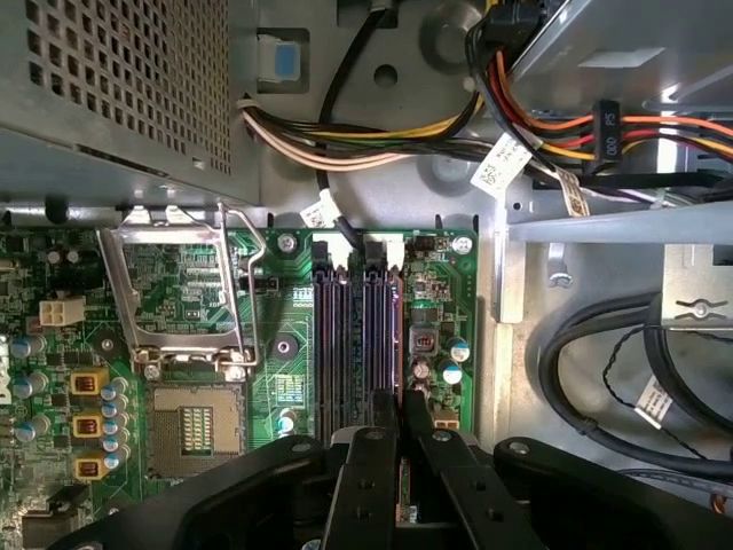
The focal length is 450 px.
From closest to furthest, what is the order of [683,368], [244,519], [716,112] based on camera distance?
[244,519]
[716,112]
[683,368]

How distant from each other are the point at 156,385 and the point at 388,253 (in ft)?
0.370

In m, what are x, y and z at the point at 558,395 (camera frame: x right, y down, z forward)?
(0.085, 0.051, 0.200)

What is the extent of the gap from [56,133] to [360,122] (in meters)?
0.138

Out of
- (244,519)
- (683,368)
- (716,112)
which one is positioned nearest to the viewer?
(244,519)

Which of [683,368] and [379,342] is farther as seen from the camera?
[683,368]

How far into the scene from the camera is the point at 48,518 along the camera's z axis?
195 millimetres

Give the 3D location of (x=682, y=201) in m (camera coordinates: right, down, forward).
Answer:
(0.120, -0.030, 0.171)

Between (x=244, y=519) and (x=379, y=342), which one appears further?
(x=379, y=342)

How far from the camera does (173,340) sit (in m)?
0.182

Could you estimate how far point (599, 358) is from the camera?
8.08 inches

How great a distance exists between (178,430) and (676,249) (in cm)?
20.0

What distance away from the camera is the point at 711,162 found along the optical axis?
7.22 inches

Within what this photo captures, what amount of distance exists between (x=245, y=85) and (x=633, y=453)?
0.219 metres

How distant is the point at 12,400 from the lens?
191 mm

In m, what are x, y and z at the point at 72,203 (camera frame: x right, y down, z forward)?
(-0.115, -0.030, 0.174)

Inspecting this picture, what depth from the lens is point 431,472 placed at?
103mm

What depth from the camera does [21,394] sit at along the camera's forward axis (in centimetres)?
18.8

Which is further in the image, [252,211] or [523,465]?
[252,211]

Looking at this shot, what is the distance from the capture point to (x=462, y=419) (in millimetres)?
194

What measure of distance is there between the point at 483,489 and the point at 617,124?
0.443ft

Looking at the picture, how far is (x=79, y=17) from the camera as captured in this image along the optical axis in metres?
0.072

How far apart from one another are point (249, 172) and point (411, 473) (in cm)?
12.3
